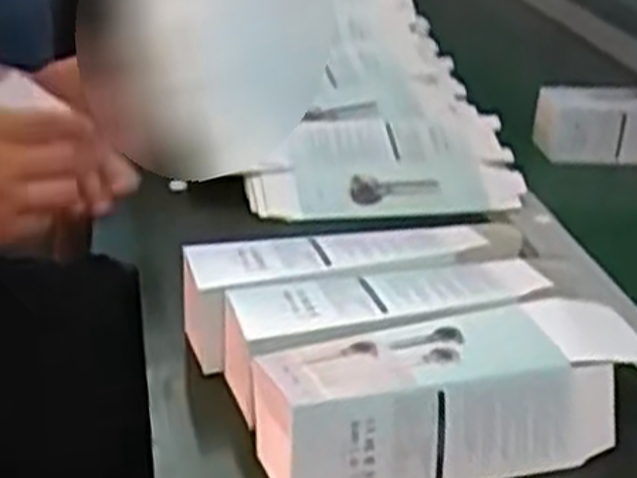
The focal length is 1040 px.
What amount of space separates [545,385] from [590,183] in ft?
1.866

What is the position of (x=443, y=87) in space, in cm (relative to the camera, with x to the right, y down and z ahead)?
(12.2, -14.9, 101.8)

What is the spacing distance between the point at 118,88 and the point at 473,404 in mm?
563

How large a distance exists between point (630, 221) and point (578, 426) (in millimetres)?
586

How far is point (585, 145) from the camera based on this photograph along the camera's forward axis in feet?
3.477

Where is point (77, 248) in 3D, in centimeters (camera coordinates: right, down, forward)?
(-22.6, 0.9, 100.0)

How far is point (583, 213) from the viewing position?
1.097 metres

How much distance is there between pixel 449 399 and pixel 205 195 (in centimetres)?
43.7

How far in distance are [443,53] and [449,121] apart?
0.126 m

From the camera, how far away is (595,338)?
0.579 metres

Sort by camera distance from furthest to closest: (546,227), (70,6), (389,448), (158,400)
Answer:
(70,6)
(546,227)
(158,400)
(389,448)

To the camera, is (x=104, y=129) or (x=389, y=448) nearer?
(x=389, y=448)

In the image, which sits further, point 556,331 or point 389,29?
point 389,29

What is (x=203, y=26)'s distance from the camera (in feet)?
2.953

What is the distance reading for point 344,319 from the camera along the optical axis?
1.904 ft

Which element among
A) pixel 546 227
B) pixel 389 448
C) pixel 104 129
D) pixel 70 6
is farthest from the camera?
pixel 70 6

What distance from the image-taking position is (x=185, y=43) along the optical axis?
36.39 inches

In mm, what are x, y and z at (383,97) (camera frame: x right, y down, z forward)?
(66, -143, 1053)

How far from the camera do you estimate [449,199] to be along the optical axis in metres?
0.898

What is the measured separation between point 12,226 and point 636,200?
660mm

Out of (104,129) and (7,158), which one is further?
(104,129)

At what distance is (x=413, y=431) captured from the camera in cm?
52.9

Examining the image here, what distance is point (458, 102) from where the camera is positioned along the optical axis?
3.344ft
